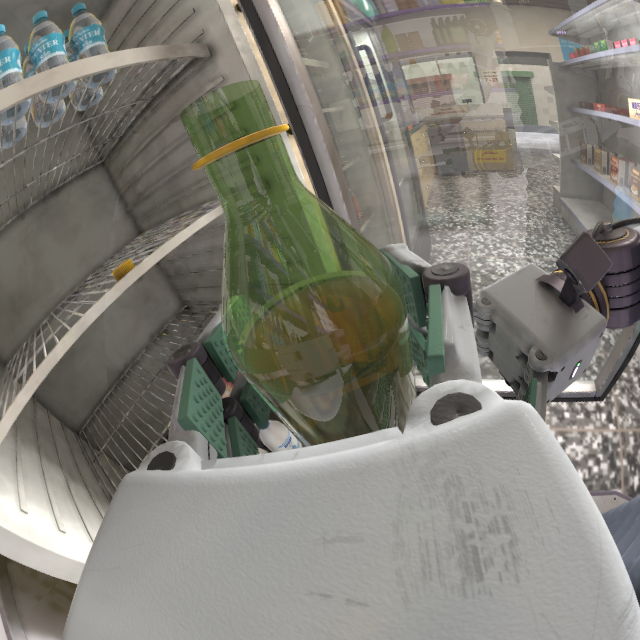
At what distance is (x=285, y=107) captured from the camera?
0.34 m

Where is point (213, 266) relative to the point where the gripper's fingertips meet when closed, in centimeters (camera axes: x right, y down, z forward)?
(-30.6, -15.6, 60.3)

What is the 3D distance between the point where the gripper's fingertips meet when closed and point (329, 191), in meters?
0.38

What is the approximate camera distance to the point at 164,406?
897 mm

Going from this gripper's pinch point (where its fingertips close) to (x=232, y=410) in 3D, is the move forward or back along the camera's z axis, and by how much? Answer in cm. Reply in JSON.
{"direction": "back", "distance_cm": 2.6}

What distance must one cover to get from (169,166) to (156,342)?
2.014 feet

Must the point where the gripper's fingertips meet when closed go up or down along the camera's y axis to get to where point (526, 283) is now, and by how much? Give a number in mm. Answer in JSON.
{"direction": "up", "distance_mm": 29}

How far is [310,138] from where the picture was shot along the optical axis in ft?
1.23

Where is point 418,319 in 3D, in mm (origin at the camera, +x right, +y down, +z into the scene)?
(34, 0, 92)

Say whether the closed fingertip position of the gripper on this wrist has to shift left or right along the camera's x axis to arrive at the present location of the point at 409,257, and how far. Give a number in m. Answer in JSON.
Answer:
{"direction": "right", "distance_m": 0.032}

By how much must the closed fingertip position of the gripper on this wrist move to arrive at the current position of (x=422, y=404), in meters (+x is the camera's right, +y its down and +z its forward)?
(0.014, 0.009, -0.089)

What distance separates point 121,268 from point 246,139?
1.041ft

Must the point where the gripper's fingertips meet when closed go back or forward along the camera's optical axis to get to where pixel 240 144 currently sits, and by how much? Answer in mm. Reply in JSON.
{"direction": "back", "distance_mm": 74}

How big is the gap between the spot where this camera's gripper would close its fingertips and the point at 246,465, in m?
0.09

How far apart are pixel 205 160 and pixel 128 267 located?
309 mm

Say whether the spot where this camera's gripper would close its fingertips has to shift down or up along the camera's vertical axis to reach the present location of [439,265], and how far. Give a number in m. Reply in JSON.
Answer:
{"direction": "up", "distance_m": 0.022}

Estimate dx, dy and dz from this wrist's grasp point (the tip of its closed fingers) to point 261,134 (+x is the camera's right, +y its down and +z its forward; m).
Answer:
(-0.017, -0.050, -0.073)

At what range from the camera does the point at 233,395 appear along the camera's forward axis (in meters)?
0.11

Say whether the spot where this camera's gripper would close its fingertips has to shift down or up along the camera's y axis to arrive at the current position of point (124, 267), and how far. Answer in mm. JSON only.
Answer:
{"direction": "up", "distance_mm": 69}

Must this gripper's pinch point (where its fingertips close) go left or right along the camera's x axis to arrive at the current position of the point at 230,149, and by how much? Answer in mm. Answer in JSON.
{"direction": "left", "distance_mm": 24}
